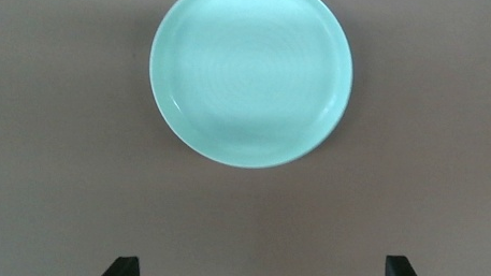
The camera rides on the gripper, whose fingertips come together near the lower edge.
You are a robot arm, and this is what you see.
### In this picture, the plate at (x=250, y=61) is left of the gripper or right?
Left.

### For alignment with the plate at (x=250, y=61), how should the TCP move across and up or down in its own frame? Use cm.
You'd move 2.6 cm left and 8.6 cm up.

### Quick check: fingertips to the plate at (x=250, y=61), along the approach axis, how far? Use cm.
Estimated 23.9 cm.

